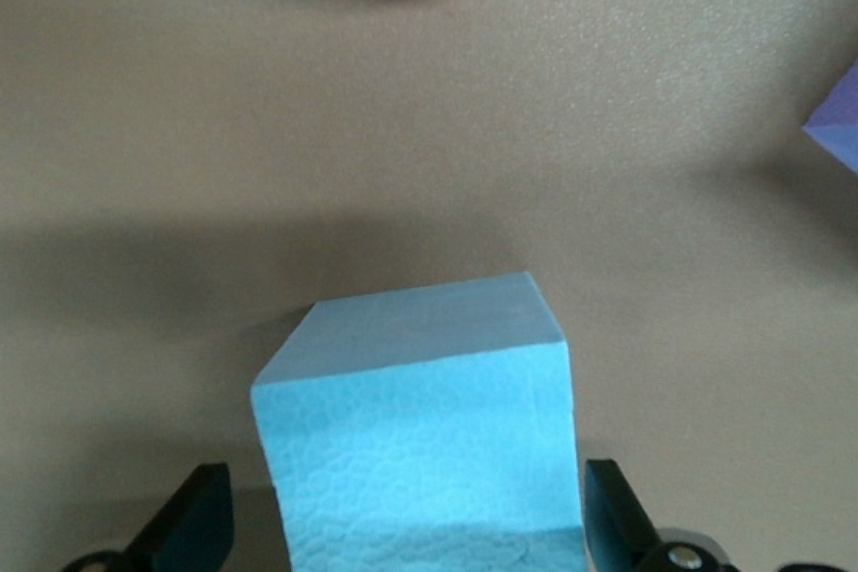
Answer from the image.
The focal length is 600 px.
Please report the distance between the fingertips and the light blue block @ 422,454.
Roughly 5.7 centimeters.

